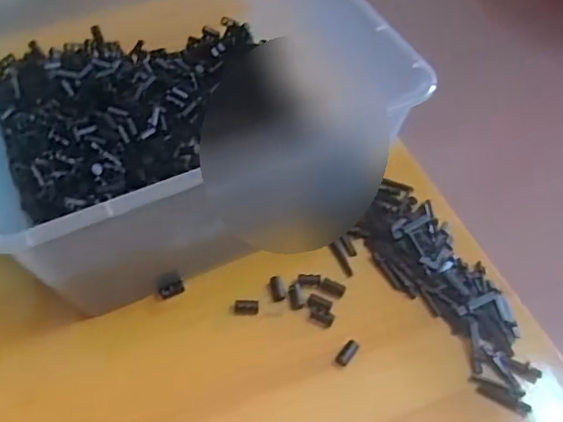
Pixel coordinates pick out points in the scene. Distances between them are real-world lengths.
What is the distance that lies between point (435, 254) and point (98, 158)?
0.28 metres

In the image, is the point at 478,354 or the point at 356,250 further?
the point at 356,250

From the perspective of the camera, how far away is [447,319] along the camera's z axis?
1.447 feet

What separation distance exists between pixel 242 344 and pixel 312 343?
51 mm

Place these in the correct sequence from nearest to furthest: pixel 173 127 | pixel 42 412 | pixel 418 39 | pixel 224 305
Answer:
pixel 42 412 → pixel 224 305 → pixel 173 127 → pixel 418 39

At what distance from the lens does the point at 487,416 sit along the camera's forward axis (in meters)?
0.39

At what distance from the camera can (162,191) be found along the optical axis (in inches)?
13.31

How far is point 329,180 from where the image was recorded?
0.43 m

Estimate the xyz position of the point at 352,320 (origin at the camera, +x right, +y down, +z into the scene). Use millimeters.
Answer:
(53, 81, 441)

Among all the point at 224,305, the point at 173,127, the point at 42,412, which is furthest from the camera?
the point at 173,127

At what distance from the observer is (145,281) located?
1.454 feet

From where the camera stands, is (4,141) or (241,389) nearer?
(241,389)

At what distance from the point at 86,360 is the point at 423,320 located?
0.24m

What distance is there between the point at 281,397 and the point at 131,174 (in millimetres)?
217

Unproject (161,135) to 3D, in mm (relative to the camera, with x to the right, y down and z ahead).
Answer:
(-107, -67, 527)

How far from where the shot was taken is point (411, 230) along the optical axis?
0.48 m

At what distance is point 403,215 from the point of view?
493 millimetres

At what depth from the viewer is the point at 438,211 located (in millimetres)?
495

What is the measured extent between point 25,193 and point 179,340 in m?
0.16

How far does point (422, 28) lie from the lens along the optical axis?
1.38 metres

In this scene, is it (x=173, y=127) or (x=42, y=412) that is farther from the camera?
(x=173, y=127)

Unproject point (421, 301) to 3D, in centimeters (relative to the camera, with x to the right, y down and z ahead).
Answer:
(10.6, 6.8, 45.2)

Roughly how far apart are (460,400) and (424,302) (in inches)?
3.05
